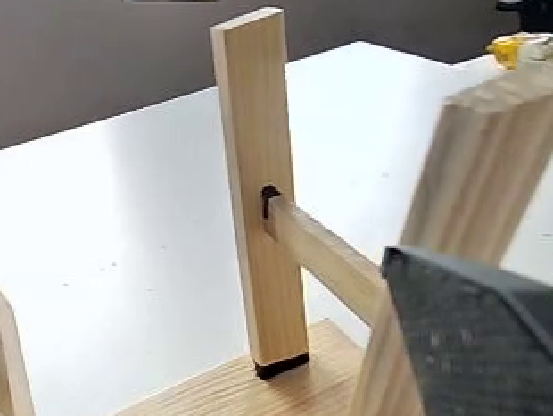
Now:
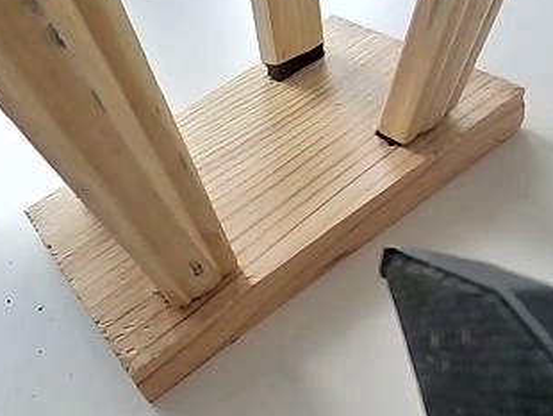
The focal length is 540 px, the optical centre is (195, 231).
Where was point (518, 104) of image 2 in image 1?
out of view
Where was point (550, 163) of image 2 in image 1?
out of view
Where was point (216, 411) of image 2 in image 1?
out of view
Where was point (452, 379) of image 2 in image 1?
on the gripper
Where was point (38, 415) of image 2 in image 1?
out of view
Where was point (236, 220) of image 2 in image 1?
out of view
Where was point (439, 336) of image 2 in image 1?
on the gripper
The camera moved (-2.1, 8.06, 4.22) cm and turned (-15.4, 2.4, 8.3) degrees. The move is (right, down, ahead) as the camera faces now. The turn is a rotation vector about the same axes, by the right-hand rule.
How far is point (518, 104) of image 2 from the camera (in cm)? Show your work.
Match in image 1: out of view, so can't triangulate
Depth ~ 26.0 cm
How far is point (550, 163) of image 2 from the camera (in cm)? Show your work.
Match in image 1: out of view, so can't triangulate
Depth ~ 25.4 cm
